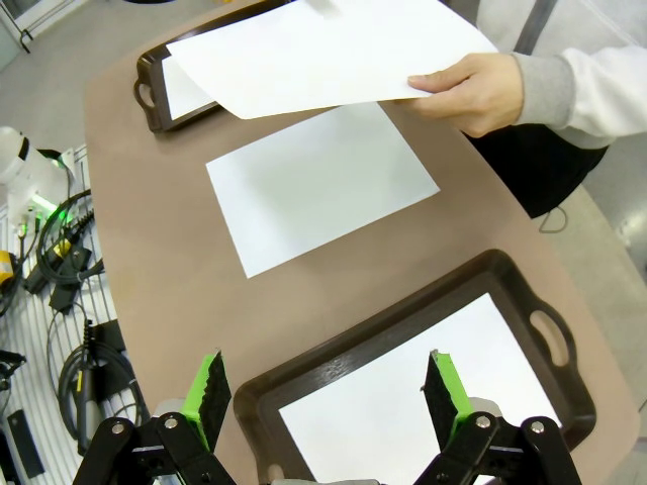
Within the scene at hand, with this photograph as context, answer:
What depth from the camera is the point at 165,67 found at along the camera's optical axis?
25.60 inches

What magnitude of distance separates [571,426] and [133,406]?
0.699 metres

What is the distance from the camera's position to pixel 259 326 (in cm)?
45.3

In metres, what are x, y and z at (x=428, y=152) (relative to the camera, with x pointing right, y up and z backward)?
(0.159, 0.149, -0.525)

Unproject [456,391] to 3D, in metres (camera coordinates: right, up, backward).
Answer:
(0.047, -0.050, -0.115)

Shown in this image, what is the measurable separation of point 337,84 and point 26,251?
31.25 inches

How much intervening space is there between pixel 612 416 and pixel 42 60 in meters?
4.019

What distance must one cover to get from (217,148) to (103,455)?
0.539 metres

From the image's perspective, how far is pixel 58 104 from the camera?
1.939m

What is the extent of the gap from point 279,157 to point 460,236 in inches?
11.43

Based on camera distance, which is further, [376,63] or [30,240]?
[30,240]

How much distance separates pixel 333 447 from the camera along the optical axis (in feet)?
1.264

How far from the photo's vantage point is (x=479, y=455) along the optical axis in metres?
0.086

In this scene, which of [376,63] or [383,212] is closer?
[376,63]

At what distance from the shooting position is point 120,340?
23.28 inches

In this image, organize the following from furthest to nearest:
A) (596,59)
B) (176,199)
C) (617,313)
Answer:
(617,313), (176,199), (596,59)

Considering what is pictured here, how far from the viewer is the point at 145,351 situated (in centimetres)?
45.1

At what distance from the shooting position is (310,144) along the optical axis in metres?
0.545

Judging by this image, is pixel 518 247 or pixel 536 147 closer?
pixel 518 247

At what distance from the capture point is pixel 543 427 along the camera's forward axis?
0.090 metres

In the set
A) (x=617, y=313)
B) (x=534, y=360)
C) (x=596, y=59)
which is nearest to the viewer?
(x=596, y=59)

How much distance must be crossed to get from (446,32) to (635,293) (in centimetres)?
167.5

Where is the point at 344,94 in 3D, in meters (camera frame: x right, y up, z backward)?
(0.020, 0.145, -0.319)
